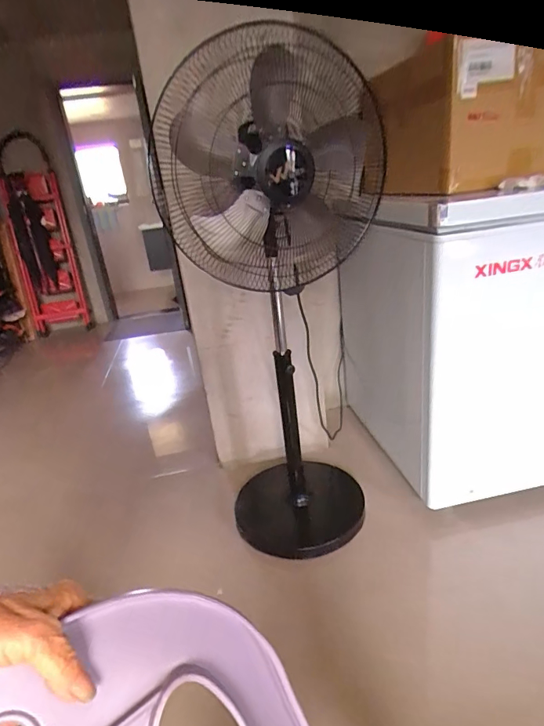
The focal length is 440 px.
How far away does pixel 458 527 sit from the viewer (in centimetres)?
134.8

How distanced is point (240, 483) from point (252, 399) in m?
0.323

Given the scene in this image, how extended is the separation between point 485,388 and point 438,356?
166mm

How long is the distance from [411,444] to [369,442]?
395mm

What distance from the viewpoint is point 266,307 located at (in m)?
1.460

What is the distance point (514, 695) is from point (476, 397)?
0.730 meters

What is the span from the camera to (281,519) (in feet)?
4.618

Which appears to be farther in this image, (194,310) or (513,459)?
(194,310)

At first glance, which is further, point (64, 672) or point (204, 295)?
point (204, 295)

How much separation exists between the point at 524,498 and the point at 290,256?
1042 millimetres

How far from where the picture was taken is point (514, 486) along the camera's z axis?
1343 mm

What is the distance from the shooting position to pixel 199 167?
34.05 inches

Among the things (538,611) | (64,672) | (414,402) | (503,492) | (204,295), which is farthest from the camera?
(414,402)

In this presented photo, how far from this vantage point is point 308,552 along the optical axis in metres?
1.240

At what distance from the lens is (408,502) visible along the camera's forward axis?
144.3cm

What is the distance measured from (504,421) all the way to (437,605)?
0.567 m

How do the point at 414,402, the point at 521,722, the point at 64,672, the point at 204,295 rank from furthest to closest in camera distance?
the point at 414,402
the point at 204,295
the point at 521,722
the point at 64,672

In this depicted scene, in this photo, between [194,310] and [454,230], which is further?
[194,310]

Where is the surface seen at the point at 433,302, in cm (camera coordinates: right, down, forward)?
(49.7, -18.7, 136.4)

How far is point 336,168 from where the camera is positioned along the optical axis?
3.594ft

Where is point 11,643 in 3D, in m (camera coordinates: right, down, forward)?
(-0.144, 0.155, 0.244)

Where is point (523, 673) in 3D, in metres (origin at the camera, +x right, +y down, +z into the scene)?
(0.573, 0.709, 1.009)

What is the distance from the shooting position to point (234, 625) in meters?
0.336
